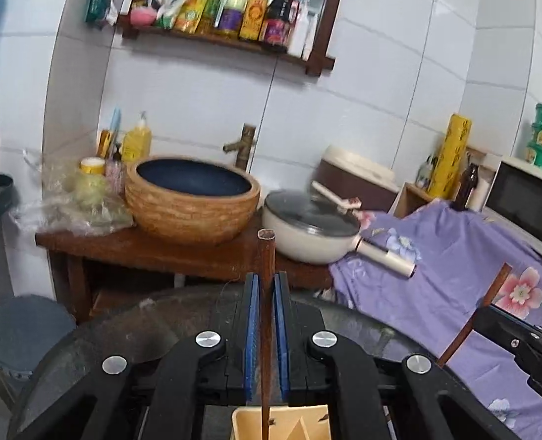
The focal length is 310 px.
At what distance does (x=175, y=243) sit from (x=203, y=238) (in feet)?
0.258

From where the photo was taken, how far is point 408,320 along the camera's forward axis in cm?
72.2

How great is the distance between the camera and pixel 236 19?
804 mm

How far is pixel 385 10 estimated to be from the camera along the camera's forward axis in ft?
3.050

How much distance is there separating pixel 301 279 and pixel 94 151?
84.1 centimetres

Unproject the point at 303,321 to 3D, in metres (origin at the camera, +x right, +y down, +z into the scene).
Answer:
(0.010, 0.033, 0.093)

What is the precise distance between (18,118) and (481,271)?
137.4 cm

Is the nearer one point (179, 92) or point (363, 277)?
point (363, 277)

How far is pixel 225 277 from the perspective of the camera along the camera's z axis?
2.374 feet

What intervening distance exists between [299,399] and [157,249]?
700mm

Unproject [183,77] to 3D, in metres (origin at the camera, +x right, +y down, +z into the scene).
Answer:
(-0.300, -0.484, 0.931)

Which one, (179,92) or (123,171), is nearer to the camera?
(123,171)

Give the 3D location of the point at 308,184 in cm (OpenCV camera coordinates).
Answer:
(14.9, -13.7, 118.5)

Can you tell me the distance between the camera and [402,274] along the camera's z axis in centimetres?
77.4

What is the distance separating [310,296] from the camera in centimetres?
70.9

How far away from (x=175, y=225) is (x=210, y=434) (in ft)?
1.585

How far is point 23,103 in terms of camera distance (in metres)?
0.511

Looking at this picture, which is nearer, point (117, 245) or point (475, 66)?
point (117, 245)

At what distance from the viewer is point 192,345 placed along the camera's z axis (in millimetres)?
78

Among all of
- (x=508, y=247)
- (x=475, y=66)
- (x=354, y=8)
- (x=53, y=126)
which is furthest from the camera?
(x=475, y=66)

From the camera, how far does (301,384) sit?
6.9cm

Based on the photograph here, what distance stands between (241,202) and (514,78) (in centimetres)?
118.9

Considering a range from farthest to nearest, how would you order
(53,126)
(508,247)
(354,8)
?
(354,8)
(508,247)
(53,126)
